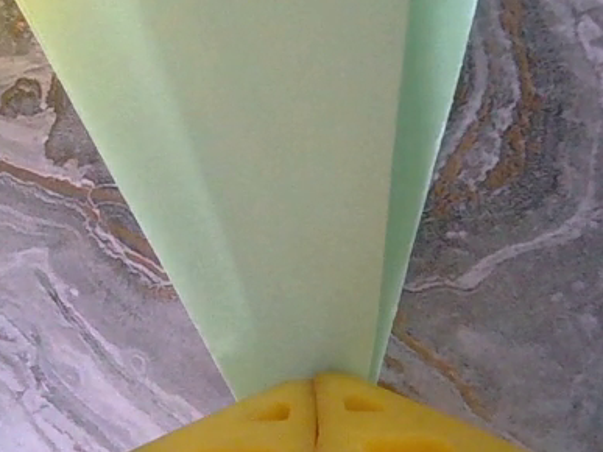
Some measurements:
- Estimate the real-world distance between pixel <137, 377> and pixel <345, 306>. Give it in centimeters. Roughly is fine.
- 4 centimetres
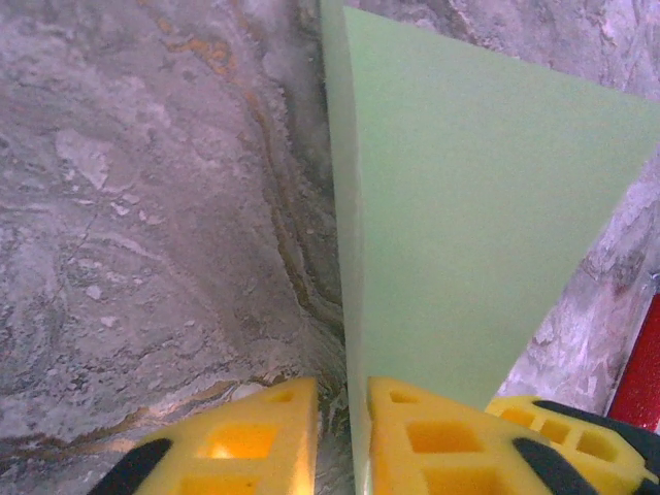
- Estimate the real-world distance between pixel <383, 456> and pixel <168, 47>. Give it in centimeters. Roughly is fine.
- 9 centimetres
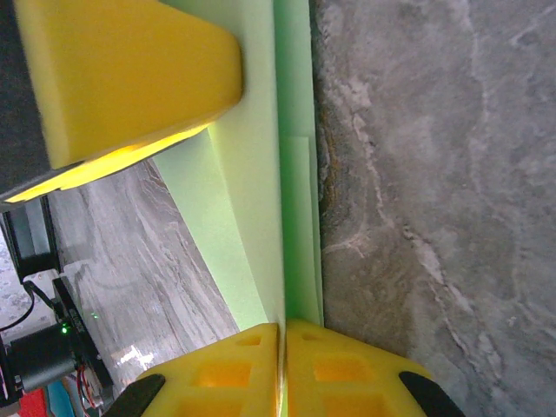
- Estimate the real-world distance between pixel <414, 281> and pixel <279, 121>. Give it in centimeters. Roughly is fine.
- 5 centimetres
